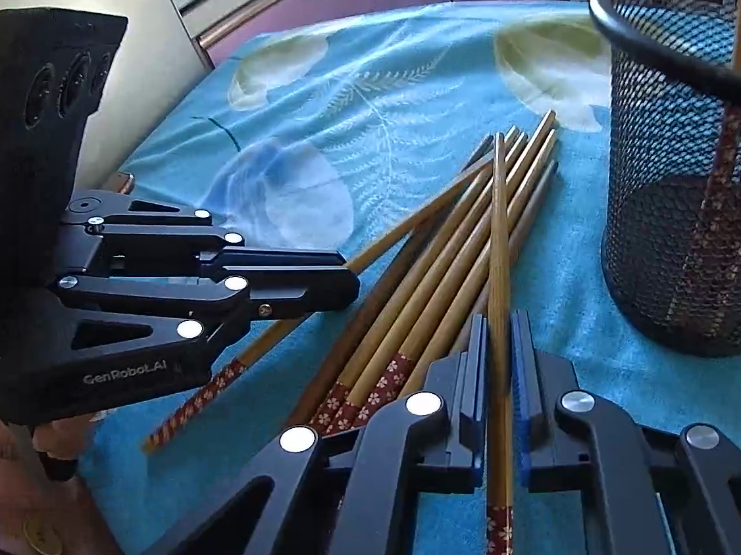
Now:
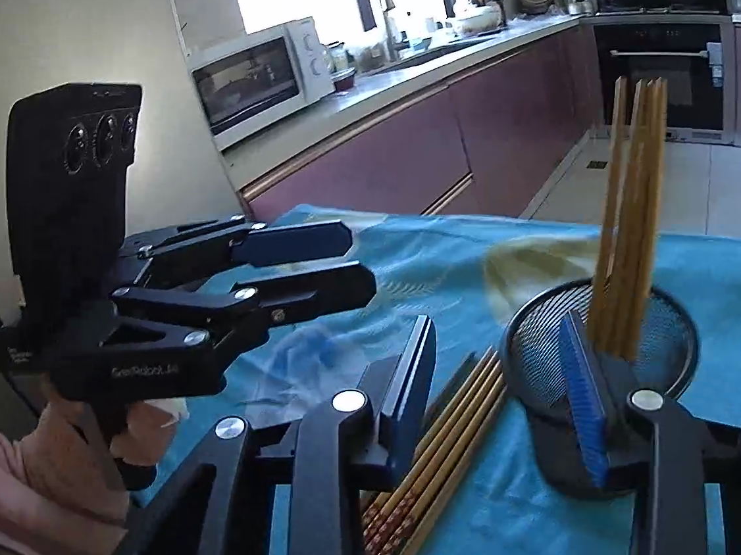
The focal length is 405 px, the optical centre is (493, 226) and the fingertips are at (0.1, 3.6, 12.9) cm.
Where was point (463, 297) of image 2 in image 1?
[467, 79]
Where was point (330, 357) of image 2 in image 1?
[279, 170]
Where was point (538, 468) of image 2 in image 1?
[617, 306]
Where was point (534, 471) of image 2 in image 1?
[611, 312]
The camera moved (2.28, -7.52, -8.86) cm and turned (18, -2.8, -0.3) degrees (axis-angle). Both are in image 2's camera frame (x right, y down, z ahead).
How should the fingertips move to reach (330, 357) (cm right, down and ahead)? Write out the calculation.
Match in image 1: (279, 170)
Lens distortion: too large to triangulate
Depth by eye ≈ 31.1 cm
Right of the camera ≈ -13.9 cm
Down from the camera ≈ 11.1 cm
Offset = (right, down, depth) - fingertips = (-13.9, 11.1, 31.1) - (0.1, 3.6, 12.9) = (-14.0, 7.5, 18.2) cm
Between the fingers? no
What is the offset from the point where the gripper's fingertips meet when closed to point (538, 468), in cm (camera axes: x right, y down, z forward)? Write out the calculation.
Match in image 1: (617, 306)
Lens distortion: large, but it has little effect on this depth
Without the rotation = (617, 306) rotated by (-18, 2.8, 0.3) degrees = (655, 456)
Disparity in x = 655 - 538 = 117 px
Pixels from centre = 655 - 493 = 162 px
Depth = (focal length * move right - pixels from centre * move ahead) / disparity = (405 * 2.28 - 162 * (-8.86)) / 117 = (923.4 - (-1435.32)) / 117 = 2358.72 / 117 = 20.2 cm
Right of the camera ≈ 2.6 cm
Down from the camera ≈ 13.9 cm
Offset = (right, down, depth) - fingertips = (2.6, 13.9, 20.2) - (0.1, 3.6, 12.9) = (2.5, 10.3, 7.3) cm
Between the fingers? no
